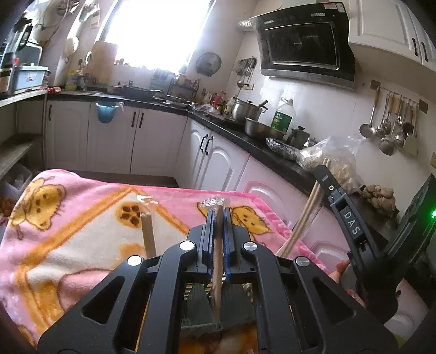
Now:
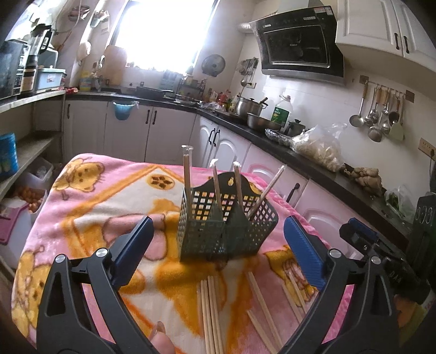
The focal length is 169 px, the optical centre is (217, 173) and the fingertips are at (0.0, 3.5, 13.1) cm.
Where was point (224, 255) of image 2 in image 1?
[216, 332]
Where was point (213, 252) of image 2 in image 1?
[201, 328]
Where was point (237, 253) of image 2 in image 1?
[233, 326]
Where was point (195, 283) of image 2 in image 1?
out of view
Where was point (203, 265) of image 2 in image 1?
[188, 348]
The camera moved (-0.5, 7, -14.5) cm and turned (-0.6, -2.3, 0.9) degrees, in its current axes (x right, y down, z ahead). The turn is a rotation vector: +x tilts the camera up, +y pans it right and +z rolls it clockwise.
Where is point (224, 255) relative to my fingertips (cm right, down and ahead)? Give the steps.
Match in image 1: (216, 332)
Lens distortion: too large to triangulate
Depth by eye ≈ 31.1 cm
Right of the camera ≈ 1.4 cm
Down from the camera ≈ 16.4 cm
Offset = (right, down, depth) − fingertips = (1.4, 16.4, 31.1) − (0.0, 3.5, 13.1) = (1.4, 12.9, 18.0) cm
Between the fingers? no
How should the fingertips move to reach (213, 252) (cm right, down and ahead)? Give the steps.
Match in image 1: (201, 328)
Lens distortion: too large to triangulate
Depth by eye ≈ 30.0 cm
Right of the camera ≈ -0.8 cm
Down from the camera ≈ 15.2 cm
Offset = (right, down, depth) − fingertips = (-0.8, 15.2, 30.0) − (0.0, 3.5, 13.1) = (-0.8, 11.7, 16.9) cm
Between the fingers? no
